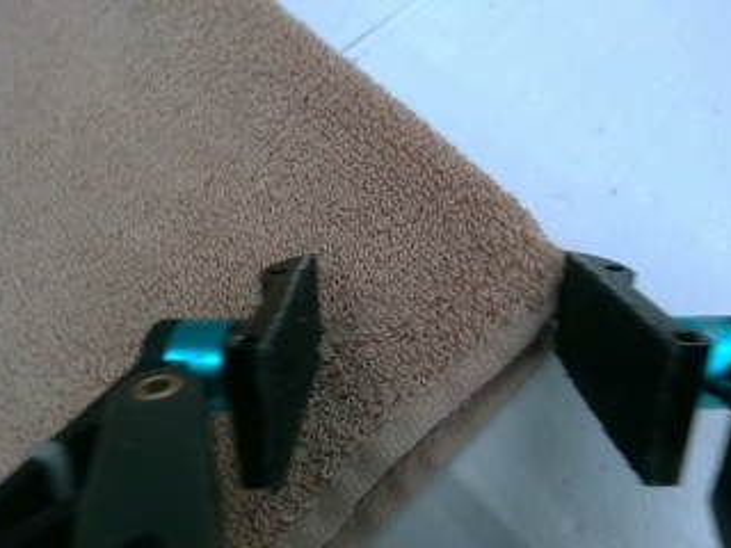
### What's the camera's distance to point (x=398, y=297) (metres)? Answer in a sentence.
Along the camera's viewing axis, point (x=398, y=297) is 0.094 m out.

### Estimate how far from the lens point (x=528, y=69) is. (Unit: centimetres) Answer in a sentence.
From the viewpoint of this photo, point (x=528, y=69) is 13.4 cm away.

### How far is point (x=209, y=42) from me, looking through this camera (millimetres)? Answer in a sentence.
The distance between the lens and point (x=209, y=42) is 137 mm.

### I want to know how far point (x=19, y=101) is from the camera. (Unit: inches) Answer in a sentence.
Along the camera's viewing axis, point (x=19, y=101) is 5.5 in out.

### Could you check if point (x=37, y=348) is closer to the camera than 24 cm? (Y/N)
Y

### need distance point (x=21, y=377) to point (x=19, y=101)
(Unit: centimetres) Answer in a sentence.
distance from point (x=21, y=377) to point (x=19, y=101) is roughly 8.4 cm

